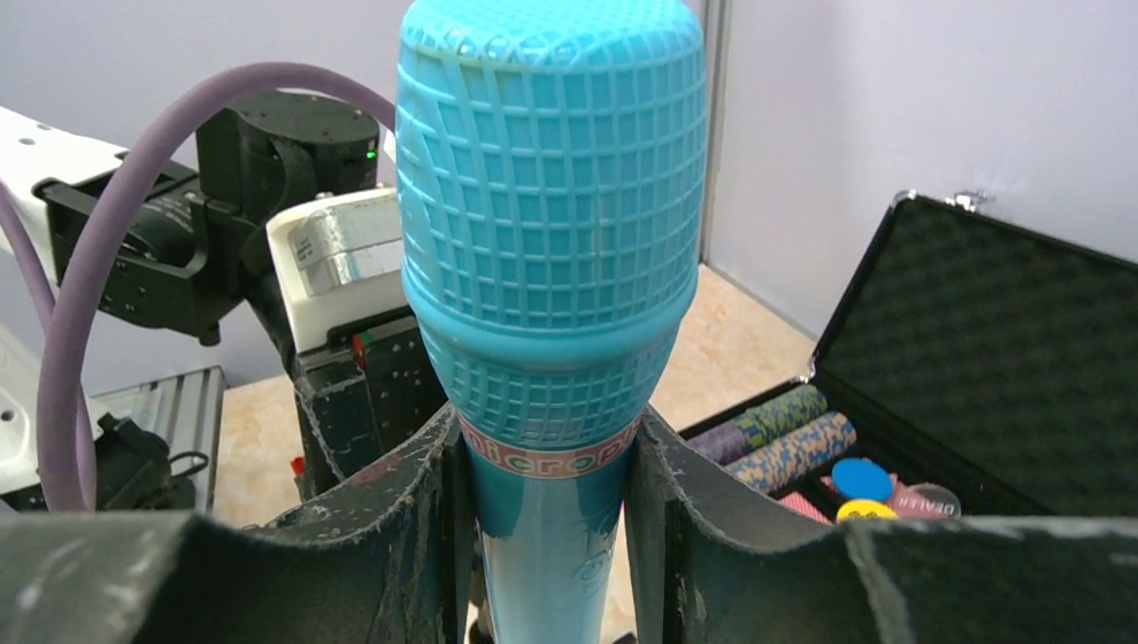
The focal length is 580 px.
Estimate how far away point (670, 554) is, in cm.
8.1
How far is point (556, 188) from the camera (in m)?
0.07
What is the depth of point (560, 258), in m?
0.07
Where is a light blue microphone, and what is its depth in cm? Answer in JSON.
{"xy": [550, 269], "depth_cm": 7.1}
